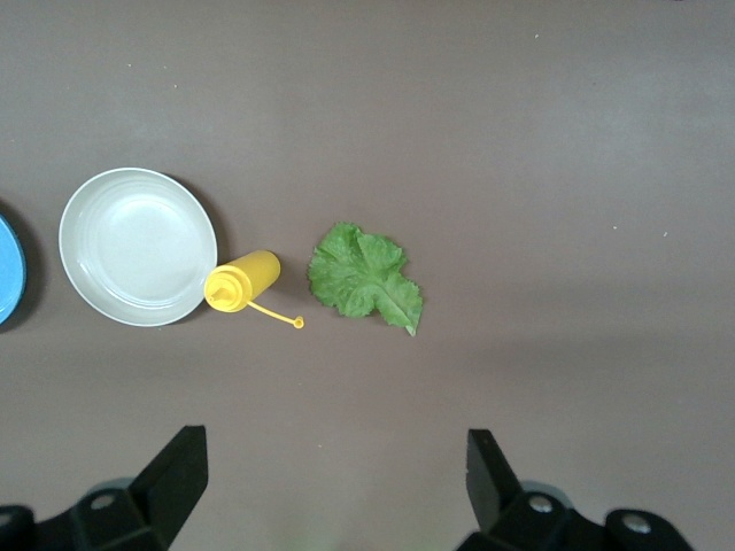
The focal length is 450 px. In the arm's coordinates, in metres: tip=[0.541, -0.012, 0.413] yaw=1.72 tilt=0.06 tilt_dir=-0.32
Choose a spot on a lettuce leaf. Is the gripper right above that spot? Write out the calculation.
Lettuce leaf: at (356, 278)
Where the gripper would land: (367, 271)
Offset right in the image ≈ -0.014 m
Offset up in the image ≈ -0.009 m
Image right, in the arm's axes = (cos(yaw), sin(yaw)) = (cos(1.72), sin(1.72)) = (-0.149, 0.989)
Image up, in the arm's axes = (-sin(yaw), cos(yaw)) = (-0.989, -0.149)
Move = offset right × image right + offset up × image up = -0.014 × (-0.149, 0.989) + (-0.009) × (-0.989, -0.149) = (0.011, -0.013) m
Target = tip + move = (0.541, -0.012) + (0.011, -0.013) = (0.552, -0.025) m
Distance to move = √(0.011² + (-0.013)²) = 0.017 m
Lined up (within 0.02 m)? 0.017 < 0.02, so yes
